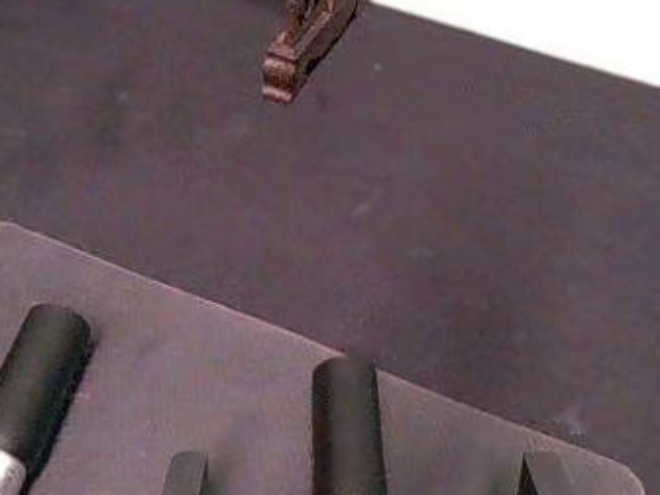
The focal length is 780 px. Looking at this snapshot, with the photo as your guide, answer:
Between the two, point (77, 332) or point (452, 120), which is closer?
point (77, 332)

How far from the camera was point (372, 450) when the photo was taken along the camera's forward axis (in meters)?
0.195

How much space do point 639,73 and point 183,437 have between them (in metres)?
0.276

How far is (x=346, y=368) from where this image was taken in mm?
213

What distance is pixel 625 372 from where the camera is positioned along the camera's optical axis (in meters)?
0.248

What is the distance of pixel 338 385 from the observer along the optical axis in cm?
20.8

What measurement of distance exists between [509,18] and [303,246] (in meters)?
0.179

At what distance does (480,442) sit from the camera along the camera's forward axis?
225mm

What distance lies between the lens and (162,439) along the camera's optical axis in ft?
0.711

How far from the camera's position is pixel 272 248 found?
27.1cm

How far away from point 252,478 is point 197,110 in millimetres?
167

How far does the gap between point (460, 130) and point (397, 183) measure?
47 millimetres

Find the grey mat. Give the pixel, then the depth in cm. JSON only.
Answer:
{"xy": [179, 352], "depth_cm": 23.7}

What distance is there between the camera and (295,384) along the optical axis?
0.233 m

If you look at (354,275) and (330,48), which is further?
(330,48)

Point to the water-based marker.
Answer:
[348,439]

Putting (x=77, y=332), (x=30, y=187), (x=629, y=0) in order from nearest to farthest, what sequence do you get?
(x=77, y=332), (x=30, y=187), (x=629, y=0)

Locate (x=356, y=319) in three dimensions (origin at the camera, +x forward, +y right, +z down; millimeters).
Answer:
(253, 9, 23)

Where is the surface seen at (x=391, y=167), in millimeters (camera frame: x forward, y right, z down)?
(308, 25, -32)
